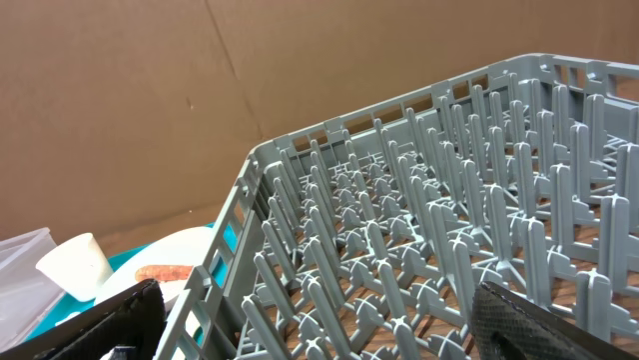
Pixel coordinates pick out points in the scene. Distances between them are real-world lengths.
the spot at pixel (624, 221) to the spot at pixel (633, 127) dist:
20.2 centimetres
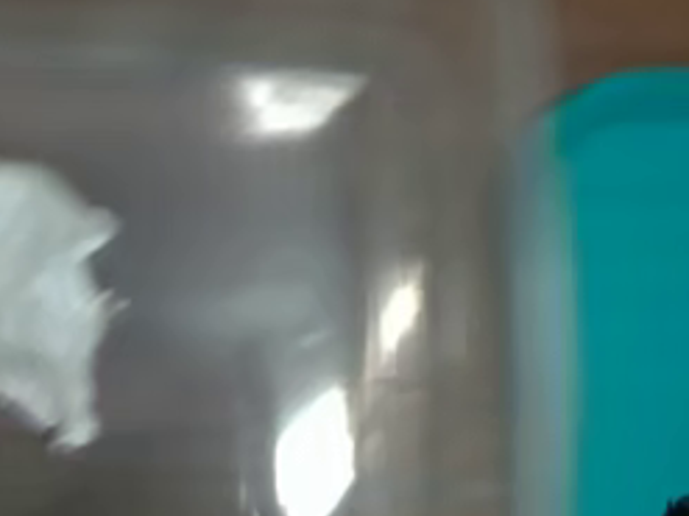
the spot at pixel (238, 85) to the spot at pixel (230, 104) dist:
0.7 centimetres
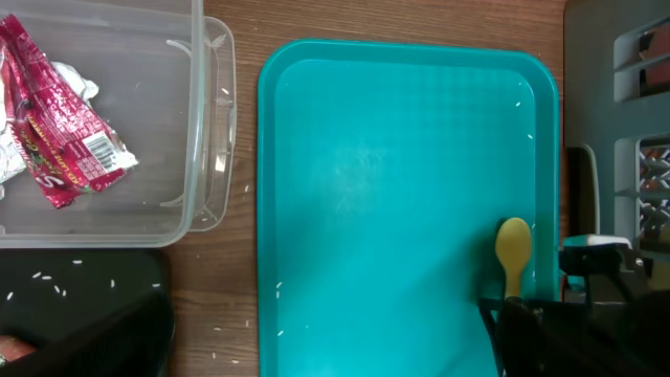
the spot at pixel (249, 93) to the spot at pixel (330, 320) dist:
22.7 centimetres
